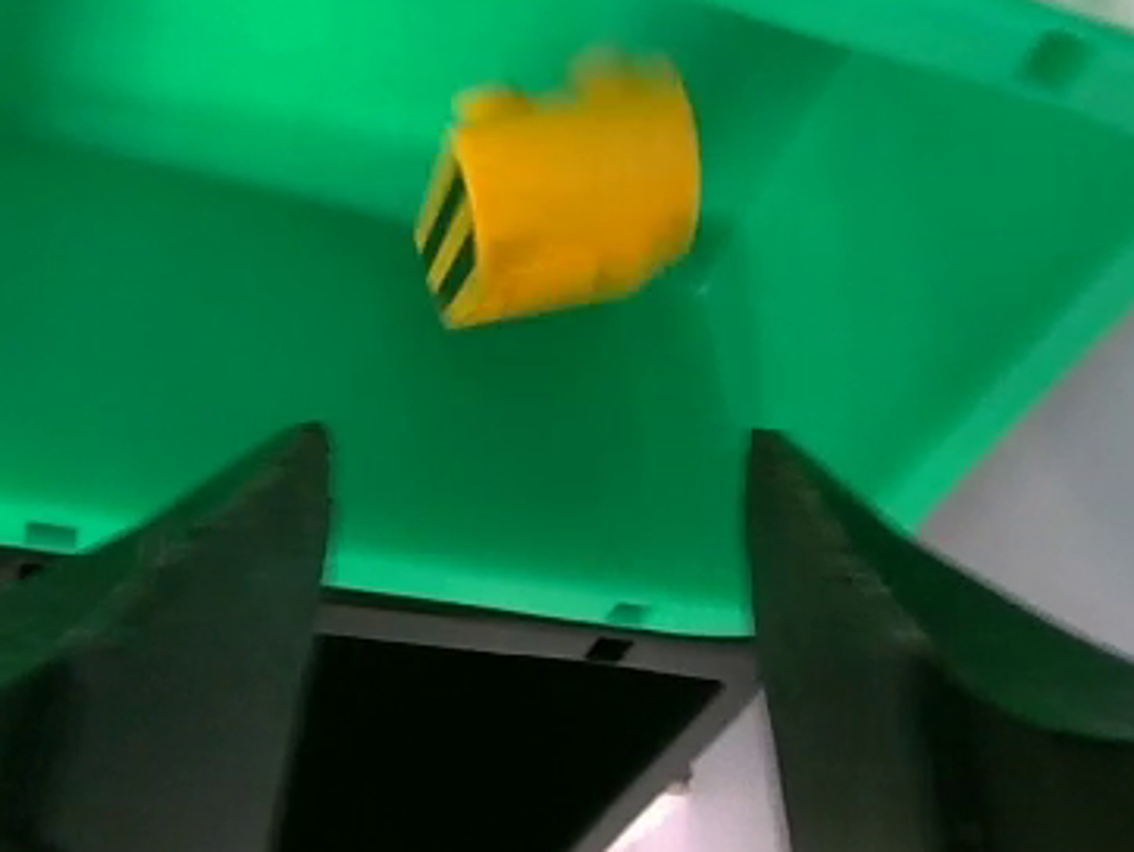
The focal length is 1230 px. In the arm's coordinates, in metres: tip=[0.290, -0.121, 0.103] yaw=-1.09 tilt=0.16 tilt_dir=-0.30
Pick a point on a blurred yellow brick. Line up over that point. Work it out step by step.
Blurred yellow brick: at (559, 195)
Spot straight below the gripper: (499, 125)
Error right in the image ≈ 0.009 m
Error up in the image ≈ -0.009 m
Image right, in the arm's axes = (cos(yaw), sin(yaw)) = (cos(-1.09), sin(-1.09)) = (0.462, -0.887)
Image up, in the arm's axes = (-sin(yaw), cos(yaw)) = (0.887, 0.462)
Move = error right × image right + error up × image up = 0.009 × (0.462, -0.887) + (-0.009) × (0.887, 0.462) = (-0.004, -0.012) m
Target = tip + move = (0.290, -0.121) + (-0.004, -0.012) = (0.286, -0.133) m
Distance to move = √((-0.004)² + (-0.012)²) = 0.013 m
Lined up before moving (within 0.02 m)? 0.013 < 0.02, so yes
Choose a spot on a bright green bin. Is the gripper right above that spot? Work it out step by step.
Bright green bin: at (180, 380)
Spot straight below the gripper: (499, 125)
Error right in the image ≈ -0.052 m
Error up in the image ≈ -0.024 m
Image right, in the arm's axes = (cos(yaw), sin(yaw)) = (cos(-1.09), sin(-1.09)) = (0.462, -0.887)
Image up, in the arm's axes = (-sin(yaw), cos(yaw)) = (0.887, 0.462)
Move = error right × image right + error up × image up = -0.052 × (0.462, -0.887) + (-0.024) × (0.887, 0.462) = (-0.045, 0.035) m
Target = tip + move = (0.290, -0.121) + (-0.045, 0.035) = (0.245, -0.086) m
Distance to move = √((-0.045)² + 0.035²) = 0.057 m
Lined up (within 0.02 m)? 0.057 ≥ 0.02, so no
